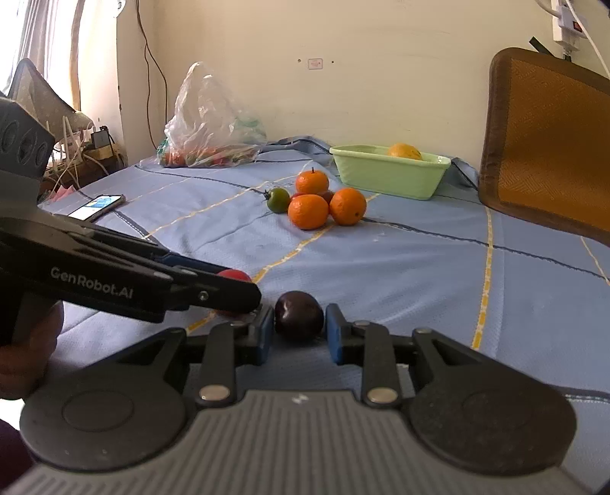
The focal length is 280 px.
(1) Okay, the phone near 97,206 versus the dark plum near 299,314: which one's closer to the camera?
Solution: When the phone near 97,206 and the dark plum near 299,314 are compared by distance to the camera, the closer is the dark plum.
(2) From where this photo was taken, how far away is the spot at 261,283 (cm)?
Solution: The spot at 261,283 is at a depth of 19.9cm.
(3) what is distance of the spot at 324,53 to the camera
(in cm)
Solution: Relative to the camera, the spot at 324,53 sits at a depth of 47.7cm.
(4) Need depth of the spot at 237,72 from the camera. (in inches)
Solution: The camera sees the spot at 237,72 at a depth of 23.3in.
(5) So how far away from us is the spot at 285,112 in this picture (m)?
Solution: The spot at 285,112 has a depth from the camera of 0.585m.
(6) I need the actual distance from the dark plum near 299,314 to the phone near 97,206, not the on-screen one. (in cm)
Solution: The distance separating the dark plum near 299,314 and the phone near 97,206 is roughly 39.6cm.
